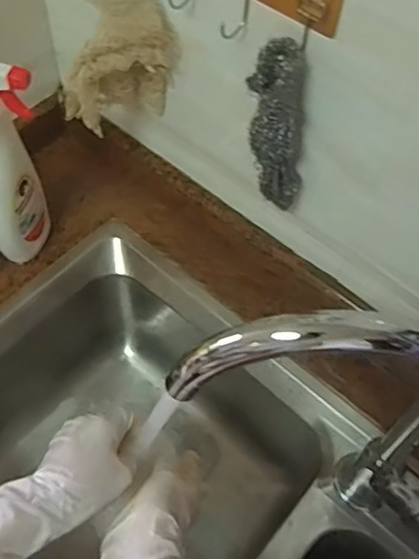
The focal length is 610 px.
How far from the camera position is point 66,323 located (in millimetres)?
775

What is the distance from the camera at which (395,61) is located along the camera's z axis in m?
0.448

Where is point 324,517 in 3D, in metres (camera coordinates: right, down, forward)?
(0.116, 0.242, 0.631)

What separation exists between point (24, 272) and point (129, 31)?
1.056 feet

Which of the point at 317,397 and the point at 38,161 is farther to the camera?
the point at 38,161

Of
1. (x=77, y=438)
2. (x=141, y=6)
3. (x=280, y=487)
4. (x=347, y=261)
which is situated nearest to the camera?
(x=77, y=438)

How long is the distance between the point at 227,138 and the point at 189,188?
7.7 centimetres

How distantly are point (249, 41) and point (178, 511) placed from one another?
0.397 m

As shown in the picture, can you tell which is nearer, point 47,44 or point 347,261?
point 347,261

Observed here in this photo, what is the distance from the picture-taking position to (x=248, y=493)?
31.36 inches

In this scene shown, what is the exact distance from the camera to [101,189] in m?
0.792

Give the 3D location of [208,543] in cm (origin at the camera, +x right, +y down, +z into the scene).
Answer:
(-0.2, 33.0, 77.3)

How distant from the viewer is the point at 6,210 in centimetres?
65.7

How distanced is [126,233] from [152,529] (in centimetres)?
40.1

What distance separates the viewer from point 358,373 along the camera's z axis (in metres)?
0.688

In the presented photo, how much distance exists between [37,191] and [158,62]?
215mm

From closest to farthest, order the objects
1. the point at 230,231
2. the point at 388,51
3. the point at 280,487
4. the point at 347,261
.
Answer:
1. the point at 388,51
2. the point at 347,261
3. the point at 230,231
4. the point at 280,487

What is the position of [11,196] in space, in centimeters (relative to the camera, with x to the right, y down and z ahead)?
(-21.7, -9.1, 65.3)

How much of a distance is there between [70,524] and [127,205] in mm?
428

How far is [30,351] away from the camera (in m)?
0.751

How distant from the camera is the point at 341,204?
0.600 m

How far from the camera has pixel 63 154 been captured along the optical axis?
0.839 meters
